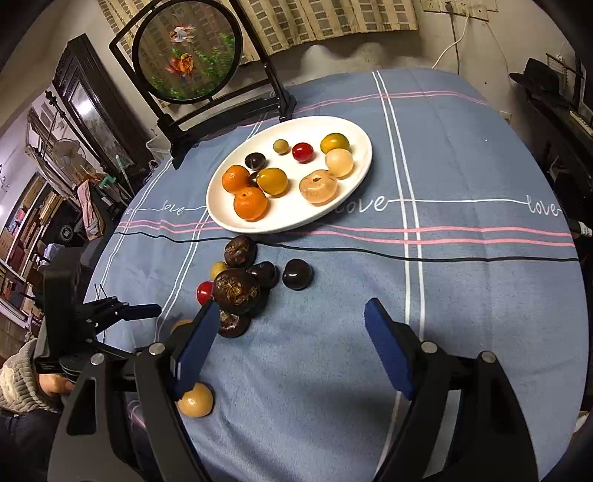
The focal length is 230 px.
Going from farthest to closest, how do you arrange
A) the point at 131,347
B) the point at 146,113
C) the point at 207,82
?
the point at 146,113 → the point at 207,82 → the point at 131,347

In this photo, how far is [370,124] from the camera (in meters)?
0.330

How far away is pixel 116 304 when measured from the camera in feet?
0.698

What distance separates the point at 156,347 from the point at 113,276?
48.0cm

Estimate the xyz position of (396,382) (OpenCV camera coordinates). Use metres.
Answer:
(0.040, 0.054, 0.070)

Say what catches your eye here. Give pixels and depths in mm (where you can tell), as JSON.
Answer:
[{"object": "black stand", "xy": [185, 56]}, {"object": "white plate", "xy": [297, 219]}, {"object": "black cable", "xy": [408, 258]}, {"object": "pale orange fruit", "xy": [195, 400], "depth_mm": 170}]

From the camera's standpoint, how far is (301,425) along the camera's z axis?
0.495 ft

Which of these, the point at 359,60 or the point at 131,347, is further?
the point at 359,60

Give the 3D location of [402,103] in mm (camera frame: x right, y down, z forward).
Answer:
(201, -257, 329)

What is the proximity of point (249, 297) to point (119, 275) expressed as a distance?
37.5 cm

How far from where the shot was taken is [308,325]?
206 millimetres

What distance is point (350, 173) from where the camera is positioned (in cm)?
28.4

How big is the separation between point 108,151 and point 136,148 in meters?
0.364

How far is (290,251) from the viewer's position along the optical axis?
26.1 cm

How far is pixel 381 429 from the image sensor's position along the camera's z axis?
0.412ft

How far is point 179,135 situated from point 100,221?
67.07 inches

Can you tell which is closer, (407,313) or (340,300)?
(407,313)

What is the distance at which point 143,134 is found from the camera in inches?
51.48
